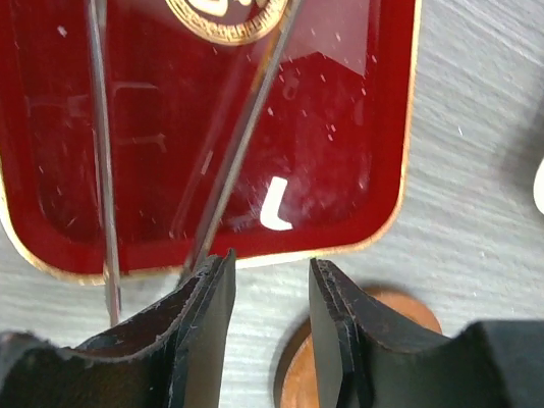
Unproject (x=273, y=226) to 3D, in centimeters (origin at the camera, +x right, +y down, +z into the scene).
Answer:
(0.1, 1.1, 19.3)

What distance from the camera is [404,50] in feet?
0.594

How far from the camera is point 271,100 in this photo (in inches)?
7.13

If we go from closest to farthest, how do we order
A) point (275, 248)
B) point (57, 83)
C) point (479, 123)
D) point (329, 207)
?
point (57, 83)
point (275, 248)
point (329, 207)
point (479, 123)

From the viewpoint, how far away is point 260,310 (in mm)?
203

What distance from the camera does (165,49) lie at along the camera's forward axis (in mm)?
162

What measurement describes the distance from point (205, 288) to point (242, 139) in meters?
0.088

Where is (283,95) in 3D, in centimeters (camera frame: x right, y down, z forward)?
(0.5, -4.9, 18.2)

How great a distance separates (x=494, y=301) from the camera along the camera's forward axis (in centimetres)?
26.2

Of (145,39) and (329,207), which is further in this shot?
(329,207)

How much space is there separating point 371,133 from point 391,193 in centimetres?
3.2

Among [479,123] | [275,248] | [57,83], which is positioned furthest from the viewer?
[479,123]

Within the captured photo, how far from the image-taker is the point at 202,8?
164 mm

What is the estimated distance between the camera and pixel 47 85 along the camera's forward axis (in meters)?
0.150

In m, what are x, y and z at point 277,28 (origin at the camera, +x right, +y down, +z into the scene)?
(0.003, -0.076, 0.176)

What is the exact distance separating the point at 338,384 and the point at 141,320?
0.148 feet

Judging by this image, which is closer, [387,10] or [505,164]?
[387,10]

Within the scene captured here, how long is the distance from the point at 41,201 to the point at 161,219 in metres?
0.046

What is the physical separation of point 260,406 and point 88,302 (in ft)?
0.356

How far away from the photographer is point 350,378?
0.238 feet

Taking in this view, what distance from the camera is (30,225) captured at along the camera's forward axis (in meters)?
0.151

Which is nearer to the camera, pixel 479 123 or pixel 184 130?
pixel 184 130
